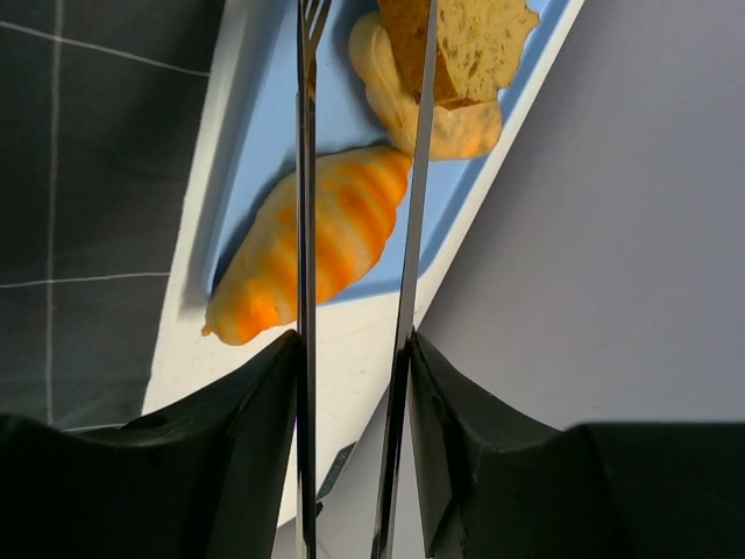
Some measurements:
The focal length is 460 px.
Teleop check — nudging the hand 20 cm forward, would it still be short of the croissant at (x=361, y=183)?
no

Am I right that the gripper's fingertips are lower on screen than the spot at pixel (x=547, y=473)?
no

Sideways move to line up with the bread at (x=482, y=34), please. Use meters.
right: 0.055 m

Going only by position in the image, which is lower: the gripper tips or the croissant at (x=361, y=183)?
the gripper tips

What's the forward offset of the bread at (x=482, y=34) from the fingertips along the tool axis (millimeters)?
136 mm

